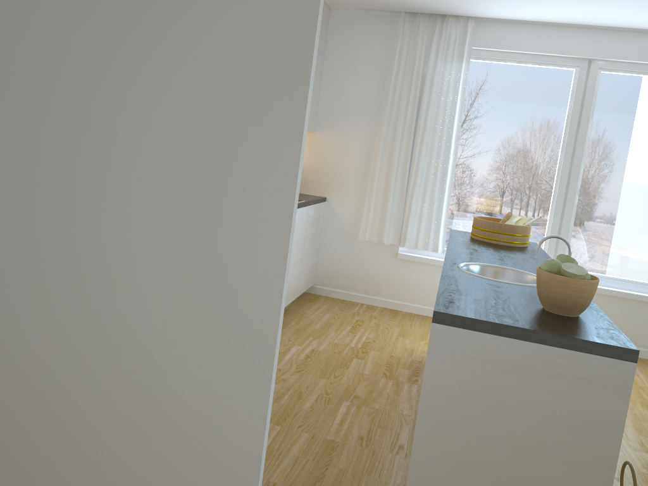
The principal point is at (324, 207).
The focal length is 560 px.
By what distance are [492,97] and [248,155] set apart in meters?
4.50

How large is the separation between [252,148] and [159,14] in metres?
0.29

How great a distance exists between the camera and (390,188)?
511cm

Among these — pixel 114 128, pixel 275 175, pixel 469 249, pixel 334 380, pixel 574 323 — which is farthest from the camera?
pixel 334 380

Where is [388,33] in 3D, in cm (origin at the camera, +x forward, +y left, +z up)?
(512, -59, 159)

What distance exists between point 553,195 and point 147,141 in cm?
460

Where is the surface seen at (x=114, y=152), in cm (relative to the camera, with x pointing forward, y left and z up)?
(100, 38, 10)

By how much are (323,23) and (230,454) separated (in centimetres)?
459

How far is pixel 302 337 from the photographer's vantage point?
4171 mm

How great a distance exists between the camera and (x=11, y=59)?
41.0 inches

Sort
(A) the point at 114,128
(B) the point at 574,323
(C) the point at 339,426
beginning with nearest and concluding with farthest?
(A) the point at 114,128 → (B) the point at 574,323 → (C) the point at 339,426

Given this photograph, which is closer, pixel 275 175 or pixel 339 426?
pixel 275 175

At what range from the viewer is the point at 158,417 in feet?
3.35

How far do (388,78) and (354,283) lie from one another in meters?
1.94

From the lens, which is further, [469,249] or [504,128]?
[504,128]

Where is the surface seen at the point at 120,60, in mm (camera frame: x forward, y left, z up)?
(987, 359, 260)

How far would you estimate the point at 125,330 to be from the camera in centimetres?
102

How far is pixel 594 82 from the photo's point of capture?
4790 mm

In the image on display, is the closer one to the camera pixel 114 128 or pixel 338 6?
pixel 114 128

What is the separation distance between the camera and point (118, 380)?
3.40ft

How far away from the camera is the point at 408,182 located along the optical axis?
16.8 ft

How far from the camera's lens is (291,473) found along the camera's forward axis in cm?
244

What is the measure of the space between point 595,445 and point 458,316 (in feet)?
1.81
